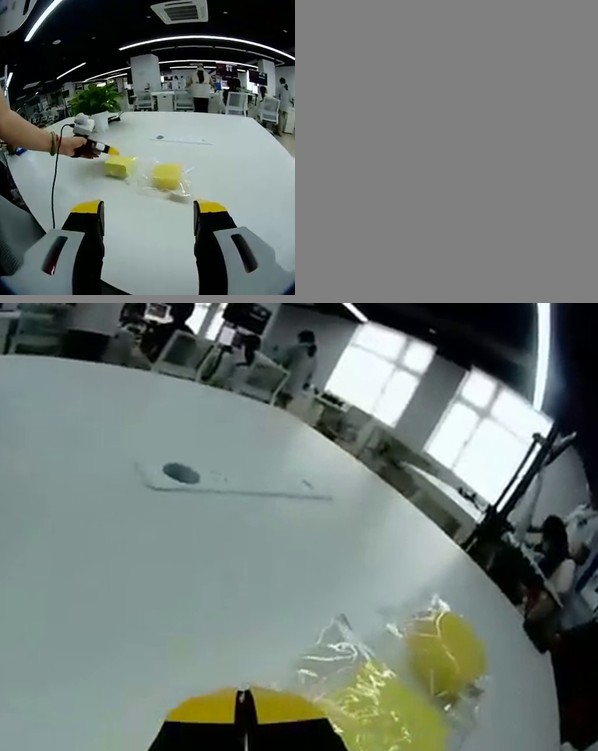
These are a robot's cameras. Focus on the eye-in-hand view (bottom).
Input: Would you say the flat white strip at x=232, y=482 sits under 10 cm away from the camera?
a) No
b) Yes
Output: a)
